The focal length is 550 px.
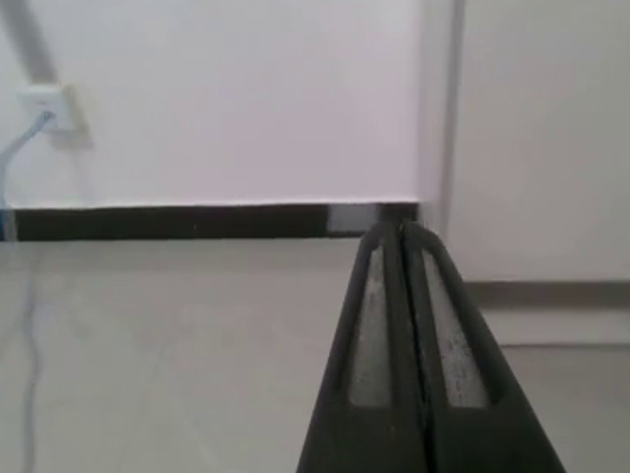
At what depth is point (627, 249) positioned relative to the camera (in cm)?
55.8

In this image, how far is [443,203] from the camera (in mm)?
539

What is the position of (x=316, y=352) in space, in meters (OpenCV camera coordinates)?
(0.002, 0.147, 0.694)

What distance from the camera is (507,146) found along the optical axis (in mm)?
493

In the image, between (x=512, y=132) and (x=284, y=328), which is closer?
(x=512, y=132)

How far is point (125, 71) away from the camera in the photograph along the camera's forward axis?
0.730 meters

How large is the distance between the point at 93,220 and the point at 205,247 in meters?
0.174

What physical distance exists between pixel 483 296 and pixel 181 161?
457 mm

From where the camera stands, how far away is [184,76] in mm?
727

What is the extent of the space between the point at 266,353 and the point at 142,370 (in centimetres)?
15.6

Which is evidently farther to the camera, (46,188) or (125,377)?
(46,188)

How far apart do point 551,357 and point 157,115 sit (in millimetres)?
601

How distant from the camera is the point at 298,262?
0.813 metres

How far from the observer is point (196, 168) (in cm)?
80.5

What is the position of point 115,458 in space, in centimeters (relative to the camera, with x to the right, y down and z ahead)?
(-22.3, 24.9, 61.6)

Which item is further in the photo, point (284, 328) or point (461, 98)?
point (284, 328)

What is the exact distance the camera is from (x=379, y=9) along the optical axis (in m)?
0.654
